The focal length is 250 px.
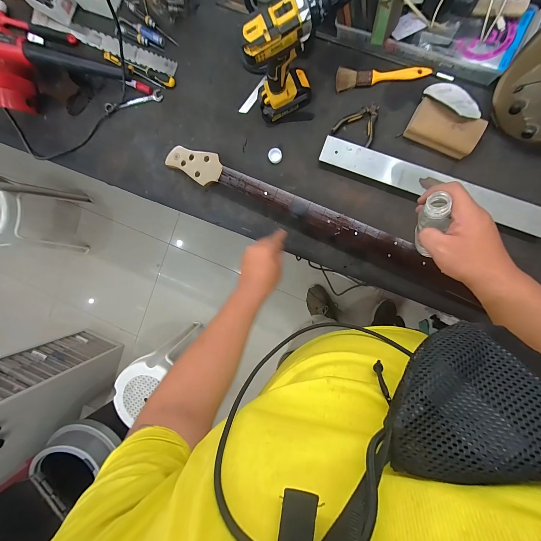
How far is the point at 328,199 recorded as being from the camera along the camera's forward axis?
23.96 inches

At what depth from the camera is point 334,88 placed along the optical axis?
0.58 m

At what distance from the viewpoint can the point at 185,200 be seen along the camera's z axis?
646 mm

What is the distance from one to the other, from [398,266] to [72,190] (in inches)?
69.71

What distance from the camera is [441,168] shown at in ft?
1.83

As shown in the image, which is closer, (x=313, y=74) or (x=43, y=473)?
(x=313, y=74)

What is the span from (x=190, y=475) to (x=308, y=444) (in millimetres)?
97

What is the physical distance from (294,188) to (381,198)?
20.0 centimetres

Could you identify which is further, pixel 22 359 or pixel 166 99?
pixel 22 359

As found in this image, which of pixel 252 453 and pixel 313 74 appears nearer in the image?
pixel 252 453

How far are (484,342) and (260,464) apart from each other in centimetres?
19.9

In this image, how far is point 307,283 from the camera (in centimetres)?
140.0

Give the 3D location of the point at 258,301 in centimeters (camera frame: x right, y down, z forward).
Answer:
(-2.3, 5.8, 47.1)

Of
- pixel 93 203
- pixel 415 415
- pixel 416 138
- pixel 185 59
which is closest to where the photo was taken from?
pixel 415 415

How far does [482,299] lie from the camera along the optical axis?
1.060 ft

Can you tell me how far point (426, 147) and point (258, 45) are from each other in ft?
1.28

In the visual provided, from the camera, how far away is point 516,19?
0.48 m

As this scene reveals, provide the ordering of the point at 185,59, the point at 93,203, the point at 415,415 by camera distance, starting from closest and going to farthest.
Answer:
1. the point at 415,415
2. the point at 185,59
3. the point at 93,203

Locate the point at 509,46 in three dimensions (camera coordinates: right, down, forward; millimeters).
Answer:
(449, -421, 485)

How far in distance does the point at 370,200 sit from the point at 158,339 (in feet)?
5.06

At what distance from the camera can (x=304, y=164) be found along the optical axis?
1.967 feet

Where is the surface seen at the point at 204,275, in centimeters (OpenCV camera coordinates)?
(-44.0, 3.5, 169.1)

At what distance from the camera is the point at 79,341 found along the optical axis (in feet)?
4.72
